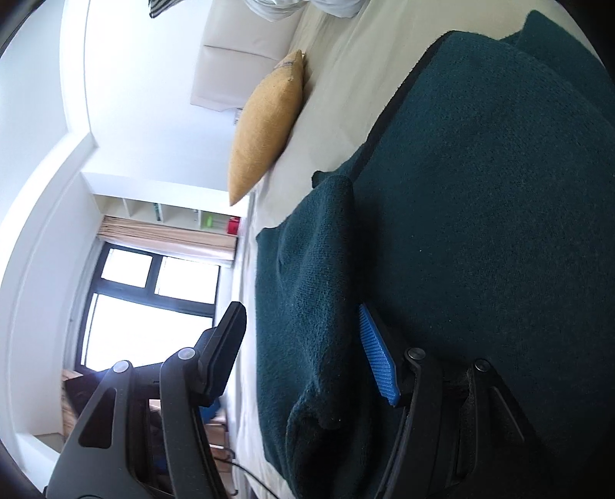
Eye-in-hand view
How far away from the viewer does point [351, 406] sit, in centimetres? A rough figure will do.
Maybe 10 centimetres.

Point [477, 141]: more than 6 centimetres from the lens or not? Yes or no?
Yes

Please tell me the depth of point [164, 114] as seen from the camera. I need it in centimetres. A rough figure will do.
It's roughly 154 centimetres from the lens.

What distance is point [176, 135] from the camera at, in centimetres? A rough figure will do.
Looks like 174 centimetres.

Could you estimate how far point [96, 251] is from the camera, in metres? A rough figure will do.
Around 2.07 metres.

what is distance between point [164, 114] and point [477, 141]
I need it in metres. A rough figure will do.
It's about 2.20 metres.

